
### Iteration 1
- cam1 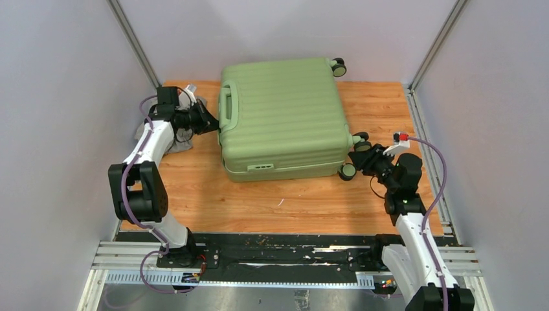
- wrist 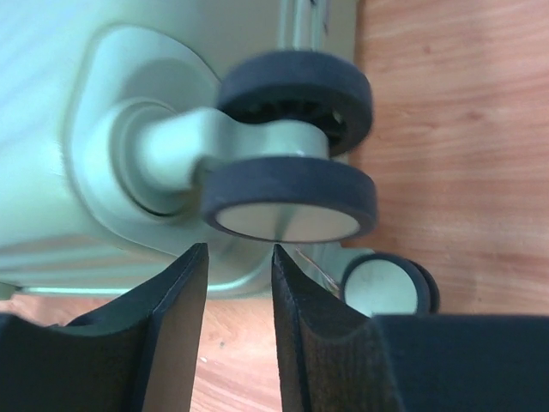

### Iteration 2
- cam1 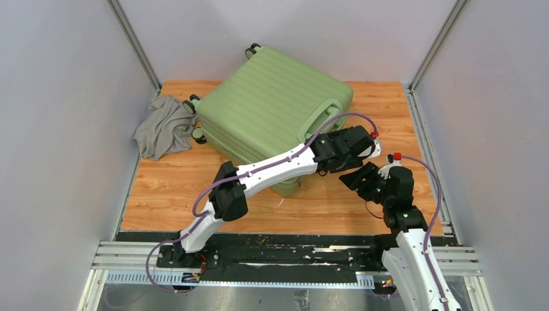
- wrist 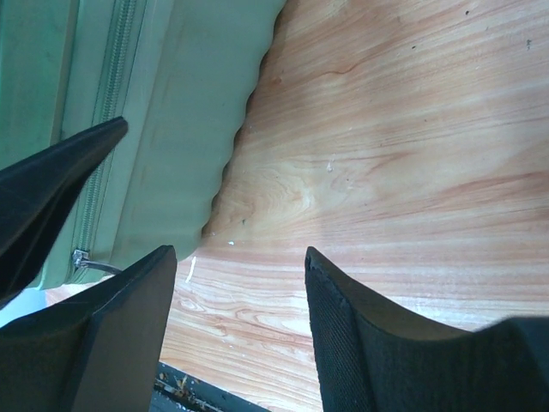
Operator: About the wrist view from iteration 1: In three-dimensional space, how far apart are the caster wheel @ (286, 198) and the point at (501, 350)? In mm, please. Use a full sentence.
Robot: A string stretched from the caster wheel @ (286, 198) to the point at (501, 350) would measure 65 millimeters.
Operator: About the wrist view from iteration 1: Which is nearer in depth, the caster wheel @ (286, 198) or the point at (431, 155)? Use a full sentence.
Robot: From the camera's viewpoint, the closer of the caster wheel @ (286, 198) and the point at (431, 155) is the caster wheel @ (286, 198).
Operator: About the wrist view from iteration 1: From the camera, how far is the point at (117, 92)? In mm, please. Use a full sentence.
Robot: In camera coordinates, the point at (117, 92) has a depth of 124 millimeters.
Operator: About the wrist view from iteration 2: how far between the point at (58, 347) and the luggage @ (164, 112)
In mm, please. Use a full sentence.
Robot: The point at (58, 347) and the luggage @ (164, 112) sit about 193 millimeters from each other.
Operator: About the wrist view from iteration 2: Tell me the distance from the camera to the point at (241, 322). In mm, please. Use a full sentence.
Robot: The photo places the point at (241, 322) at a depth of 320 millimeters.
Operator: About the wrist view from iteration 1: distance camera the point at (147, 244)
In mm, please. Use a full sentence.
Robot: The estimated depth of the point at (147, 244) from the camera is 134 millimeters.
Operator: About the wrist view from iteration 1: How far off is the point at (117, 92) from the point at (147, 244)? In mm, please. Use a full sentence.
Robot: The point at (147, 244) and the point at (117, 92) sit about 55 millimeters from each other.
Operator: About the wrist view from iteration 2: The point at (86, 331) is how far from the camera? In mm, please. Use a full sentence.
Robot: The point at (86, 331) sits 68 millimeters from the camera.
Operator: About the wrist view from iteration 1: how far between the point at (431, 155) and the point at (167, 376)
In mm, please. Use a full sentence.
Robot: The actual distance between the point at (431, 155) and the point at (167, 376) is close to 275 millimeters.
